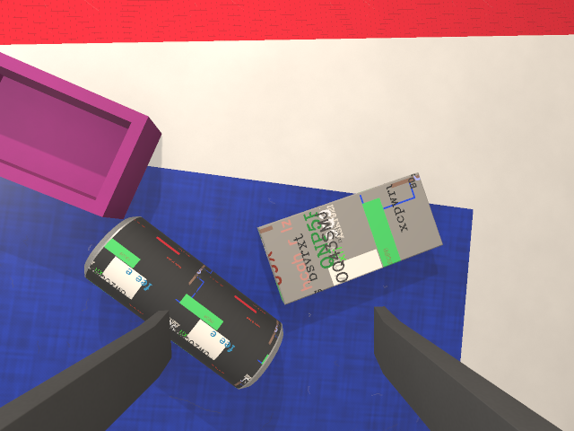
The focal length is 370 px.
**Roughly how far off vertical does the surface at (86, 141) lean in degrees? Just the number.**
90

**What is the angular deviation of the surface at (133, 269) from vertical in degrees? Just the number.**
87

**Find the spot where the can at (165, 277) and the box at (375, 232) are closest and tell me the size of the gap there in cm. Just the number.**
1.2

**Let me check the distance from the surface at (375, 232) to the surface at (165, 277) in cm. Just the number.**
15.7

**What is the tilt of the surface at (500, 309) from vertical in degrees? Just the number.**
90

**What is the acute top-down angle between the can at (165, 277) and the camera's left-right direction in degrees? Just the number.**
38

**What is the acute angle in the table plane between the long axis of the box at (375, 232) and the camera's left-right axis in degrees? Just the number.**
19

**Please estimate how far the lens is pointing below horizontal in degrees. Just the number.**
82

